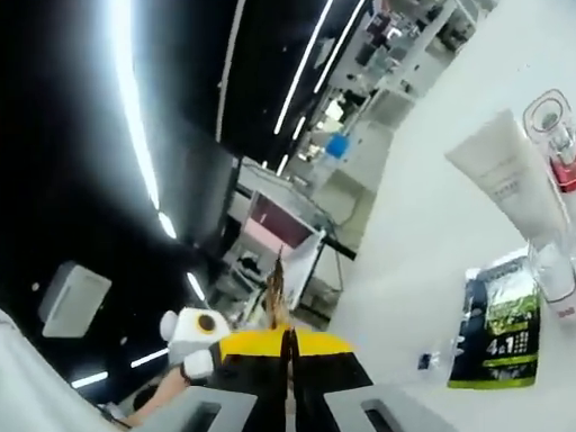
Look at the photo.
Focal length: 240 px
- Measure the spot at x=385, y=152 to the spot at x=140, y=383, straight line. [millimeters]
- ~5696 mm
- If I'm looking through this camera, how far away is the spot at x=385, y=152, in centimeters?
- ~247.4 cm
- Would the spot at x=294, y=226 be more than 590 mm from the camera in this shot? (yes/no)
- yes
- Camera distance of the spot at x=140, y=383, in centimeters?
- ~314.2 cm
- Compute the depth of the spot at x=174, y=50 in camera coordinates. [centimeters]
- ~184.4 cm
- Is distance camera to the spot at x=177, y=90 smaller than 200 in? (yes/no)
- yes
